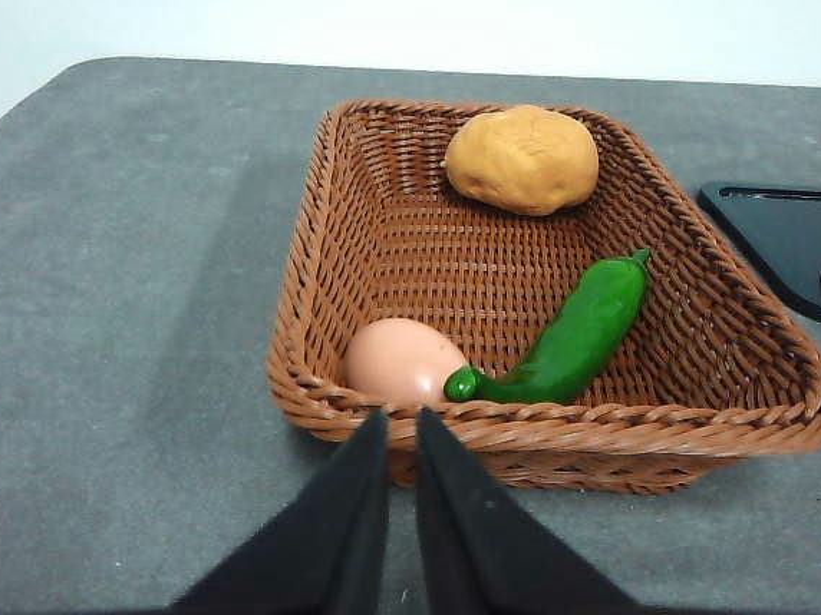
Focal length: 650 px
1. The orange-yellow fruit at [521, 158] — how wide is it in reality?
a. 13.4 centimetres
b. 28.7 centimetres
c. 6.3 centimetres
c.
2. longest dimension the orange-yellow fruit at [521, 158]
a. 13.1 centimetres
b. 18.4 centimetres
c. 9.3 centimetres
c.
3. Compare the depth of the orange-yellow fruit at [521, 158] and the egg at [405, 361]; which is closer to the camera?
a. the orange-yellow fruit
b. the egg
b.
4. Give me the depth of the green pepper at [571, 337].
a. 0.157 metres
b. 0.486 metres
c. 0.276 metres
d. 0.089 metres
c.
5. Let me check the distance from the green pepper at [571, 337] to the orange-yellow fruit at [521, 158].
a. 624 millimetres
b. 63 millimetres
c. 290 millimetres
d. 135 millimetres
d.
